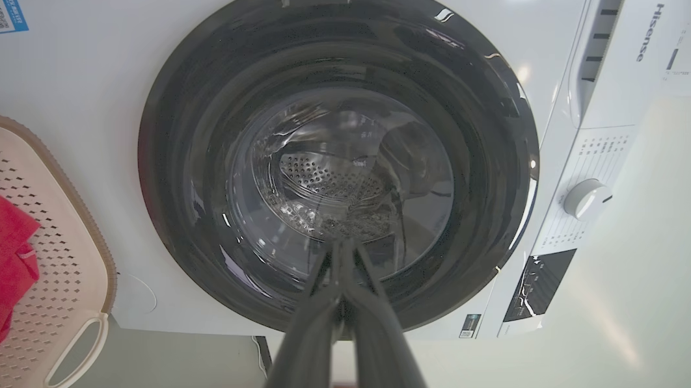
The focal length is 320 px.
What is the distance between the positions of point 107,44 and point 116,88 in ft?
0.16

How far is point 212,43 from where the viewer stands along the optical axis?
0.37 m

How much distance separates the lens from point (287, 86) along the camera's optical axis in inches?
16.18

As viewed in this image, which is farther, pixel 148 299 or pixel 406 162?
pixel 148 299

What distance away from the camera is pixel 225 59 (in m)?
0.38

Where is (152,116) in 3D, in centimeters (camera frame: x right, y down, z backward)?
(-23.3, -9.5, -39.9)

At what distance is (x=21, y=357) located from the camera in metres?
0.39

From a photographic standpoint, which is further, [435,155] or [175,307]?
[175,307]

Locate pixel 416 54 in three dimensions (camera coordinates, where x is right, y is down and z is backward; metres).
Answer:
(0.081, -0.157, -0.378)

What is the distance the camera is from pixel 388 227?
521 mm

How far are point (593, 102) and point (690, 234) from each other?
503 millimetres

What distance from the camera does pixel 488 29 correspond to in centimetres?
38.7

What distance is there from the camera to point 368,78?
1.323ft

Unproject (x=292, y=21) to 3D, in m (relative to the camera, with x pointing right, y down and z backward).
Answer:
(-0.056, -0.186, -0.363)

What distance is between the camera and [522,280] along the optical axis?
21.90 inches

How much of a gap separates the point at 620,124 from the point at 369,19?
376 mm

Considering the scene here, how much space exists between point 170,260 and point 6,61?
1.133 feet

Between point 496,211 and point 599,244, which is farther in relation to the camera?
point 599,244

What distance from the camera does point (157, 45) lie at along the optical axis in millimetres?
390

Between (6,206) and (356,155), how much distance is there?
0.48 m

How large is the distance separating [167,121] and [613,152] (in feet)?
2.00
